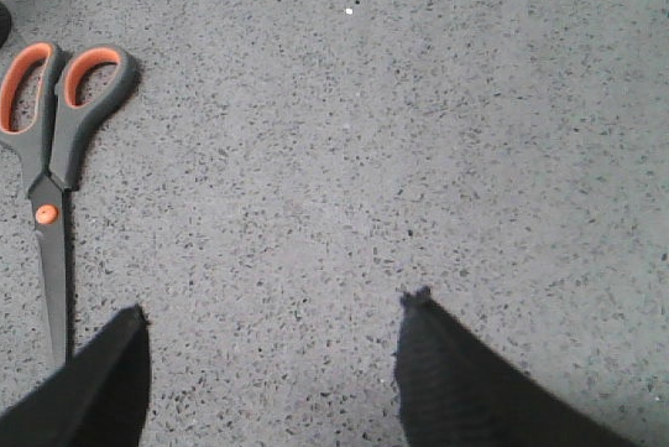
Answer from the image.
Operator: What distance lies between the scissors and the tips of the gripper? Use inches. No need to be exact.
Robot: 9 inches
